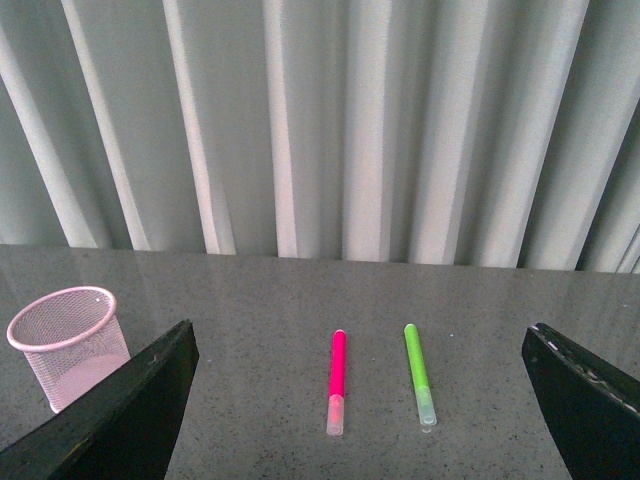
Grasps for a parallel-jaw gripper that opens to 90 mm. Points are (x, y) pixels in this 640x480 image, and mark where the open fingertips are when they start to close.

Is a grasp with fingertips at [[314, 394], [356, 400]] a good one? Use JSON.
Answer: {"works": false, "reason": "off_balance"}

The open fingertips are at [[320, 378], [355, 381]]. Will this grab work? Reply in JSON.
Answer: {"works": true}

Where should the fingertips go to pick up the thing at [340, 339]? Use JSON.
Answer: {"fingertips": [[323, 366], [354, 368]]}

